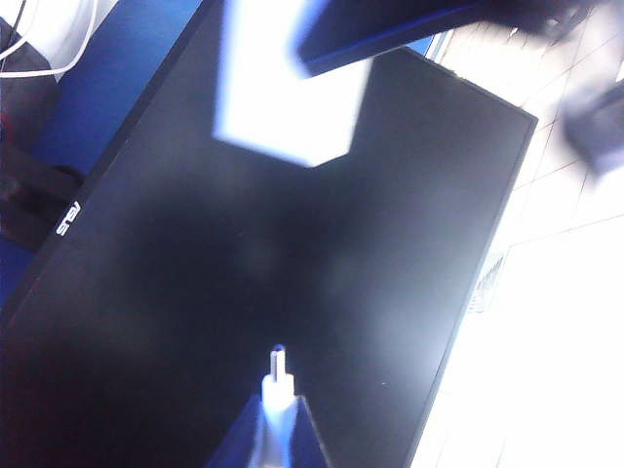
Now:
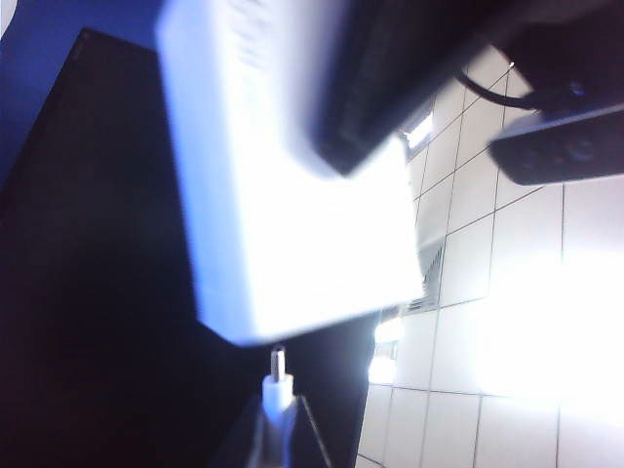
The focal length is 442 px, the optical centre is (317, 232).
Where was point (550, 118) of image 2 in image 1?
moved
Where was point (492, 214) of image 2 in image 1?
[567, 232]
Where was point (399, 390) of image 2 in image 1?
hidden
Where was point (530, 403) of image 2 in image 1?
[568, 430]
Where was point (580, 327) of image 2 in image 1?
out of view
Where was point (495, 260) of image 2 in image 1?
[561, 280]
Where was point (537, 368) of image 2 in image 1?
[584, 397]
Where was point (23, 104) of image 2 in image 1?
[156, 26]
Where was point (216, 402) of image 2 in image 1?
[301, 332]
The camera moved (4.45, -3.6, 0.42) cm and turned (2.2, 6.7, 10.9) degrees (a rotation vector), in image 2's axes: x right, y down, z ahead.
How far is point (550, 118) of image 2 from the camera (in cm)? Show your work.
In image 1: it moved, so can't triangulate
Estimated depth ≈ 16.3 cm
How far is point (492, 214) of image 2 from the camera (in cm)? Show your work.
In image 1: (567, 232)
Lens distortion: small
Without the rotation = (567, 232) rotated by (-2.2, -6.7, -10.9) degrees = (500, 209)
Disparity in x = 500 - 492 = 8 px, too small to triangulate
Estimated depth ≈ 268.5 cm
